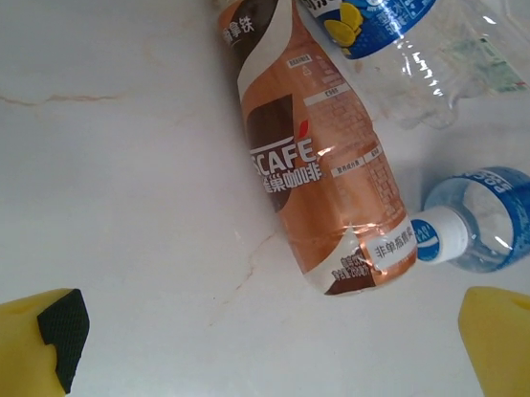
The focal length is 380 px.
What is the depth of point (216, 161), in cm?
18.7
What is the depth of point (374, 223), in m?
0.158
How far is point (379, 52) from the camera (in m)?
0.189
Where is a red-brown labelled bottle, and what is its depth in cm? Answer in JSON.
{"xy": [318, 177], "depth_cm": 15.6}
